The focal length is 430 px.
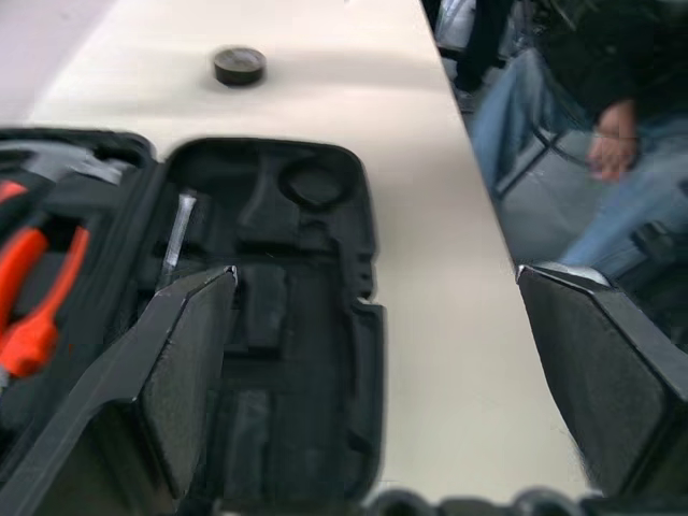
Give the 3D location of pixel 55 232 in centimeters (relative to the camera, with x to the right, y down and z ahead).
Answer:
(-17.4, -1.8, 25.6)

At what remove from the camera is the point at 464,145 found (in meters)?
0.37

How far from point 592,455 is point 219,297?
0.08 meters

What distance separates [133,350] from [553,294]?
80mm

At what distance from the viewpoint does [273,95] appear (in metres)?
0.40

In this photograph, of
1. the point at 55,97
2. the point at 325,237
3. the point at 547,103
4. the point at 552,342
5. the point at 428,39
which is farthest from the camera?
the point at 547,103

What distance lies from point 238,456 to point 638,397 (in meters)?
0.16

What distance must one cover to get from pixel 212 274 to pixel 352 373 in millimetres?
134

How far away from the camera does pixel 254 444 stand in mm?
183

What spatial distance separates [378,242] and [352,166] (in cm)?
5.9

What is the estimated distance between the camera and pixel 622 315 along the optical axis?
0.07 meters

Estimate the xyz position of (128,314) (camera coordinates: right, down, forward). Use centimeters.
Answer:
(-10.9, 2.7, 21.6)

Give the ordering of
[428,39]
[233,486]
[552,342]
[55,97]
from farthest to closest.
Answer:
[428,39], [55,97], [233,486], [552,342]

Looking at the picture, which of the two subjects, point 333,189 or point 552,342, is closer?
point 552,342

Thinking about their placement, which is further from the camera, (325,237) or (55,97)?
(55,97)

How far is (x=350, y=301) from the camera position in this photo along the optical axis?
228mm

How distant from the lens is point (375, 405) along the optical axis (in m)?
0.19

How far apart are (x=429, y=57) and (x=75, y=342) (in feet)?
1.49

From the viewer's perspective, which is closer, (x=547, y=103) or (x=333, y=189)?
(x=333, y=189)

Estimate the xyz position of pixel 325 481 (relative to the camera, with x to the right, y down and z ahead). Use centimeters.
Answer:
(-0.7, 9.6, 18.4)

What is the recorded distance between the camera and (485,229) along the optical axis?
30.9cm

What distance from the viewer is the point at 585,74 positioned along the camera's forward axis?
871 millimetres

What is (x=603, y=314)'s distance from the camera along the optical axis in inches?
2.82
